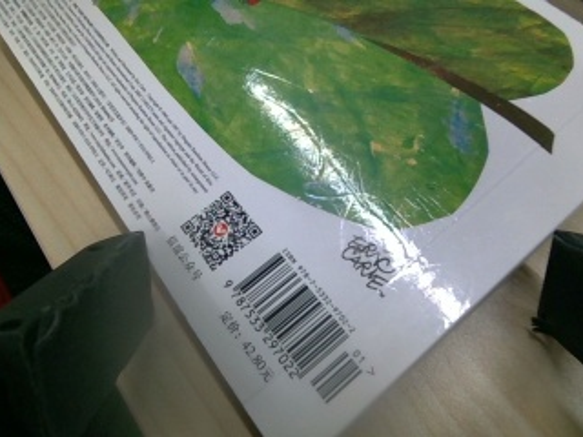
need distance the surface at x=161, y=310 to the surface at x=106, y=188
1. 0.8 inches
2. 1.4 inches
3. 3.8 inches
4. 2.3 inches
2

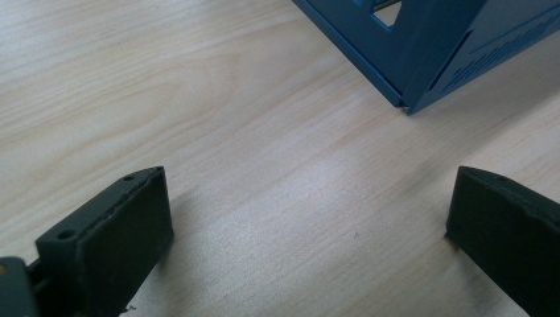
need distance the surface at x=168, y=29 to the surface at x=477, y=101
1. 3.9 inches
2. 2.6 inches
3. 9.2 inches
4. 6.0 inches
4

